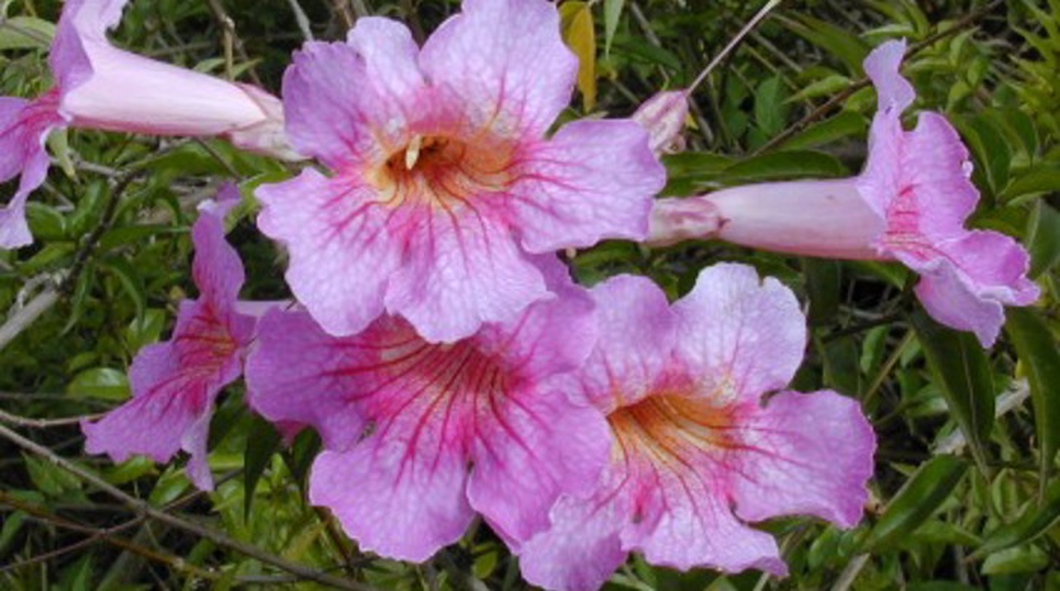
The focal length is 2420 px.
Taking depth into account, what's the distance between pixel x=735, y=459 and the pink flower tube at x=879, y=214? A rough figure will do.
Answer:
60 millimeters.
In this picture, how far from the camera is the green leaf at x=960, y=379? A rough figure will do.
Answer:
498 millimeters.
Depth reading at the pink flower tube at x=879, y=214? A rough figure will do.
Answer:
447 millimeters.
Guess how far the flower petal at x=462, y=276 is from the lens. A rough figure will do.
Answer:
428 millimeters.
